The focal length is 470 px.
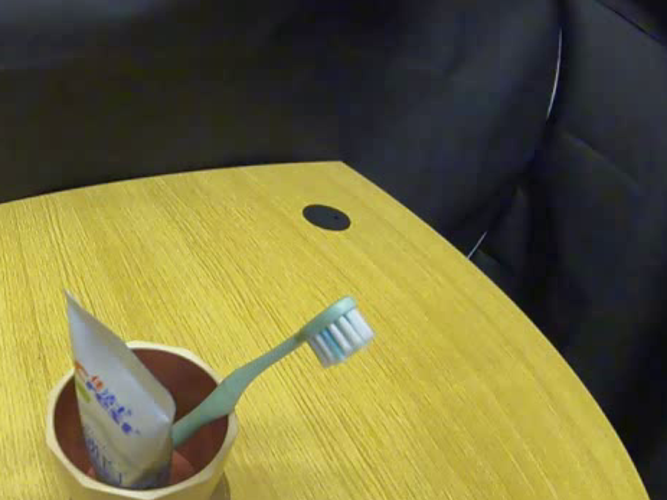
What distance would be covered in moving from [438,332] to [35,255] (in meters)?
0.370

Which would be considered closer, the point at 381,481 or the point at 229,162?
the point at 381,481

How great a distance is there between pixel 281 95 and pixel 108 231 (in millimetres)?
270

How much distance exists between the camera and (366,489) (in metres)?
0.257

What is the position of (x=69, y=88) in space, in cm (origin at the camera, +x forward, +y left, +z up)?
(37.0, 22.2, 19.1)

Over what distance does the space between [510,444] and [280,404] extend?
20.3cm

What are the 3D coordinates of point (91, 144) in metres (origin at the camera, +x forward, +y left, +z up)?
(0.420, 0.230, 0.135)

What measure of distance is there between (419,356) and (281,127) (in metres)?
0.335

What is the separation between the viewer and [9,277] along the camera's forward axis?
0.313 meters

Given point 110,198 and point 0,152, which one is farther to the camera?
point 110,198

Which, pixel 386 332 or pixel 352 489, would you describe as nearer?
pixel 352 489

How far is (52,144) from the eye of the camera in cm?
39.1

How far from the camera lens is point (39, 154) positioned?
0.387 metres

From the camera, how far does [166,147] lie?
1.567ft

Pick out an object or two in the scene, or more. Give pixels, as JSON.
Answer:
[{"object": "toothpaste", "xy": [114, 401]}]

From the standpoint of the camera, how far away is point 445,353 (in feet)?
1.286

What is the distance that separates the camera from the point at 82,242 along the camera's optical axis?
372mm

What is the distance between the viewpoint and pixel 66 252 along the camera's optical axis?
1.169ft
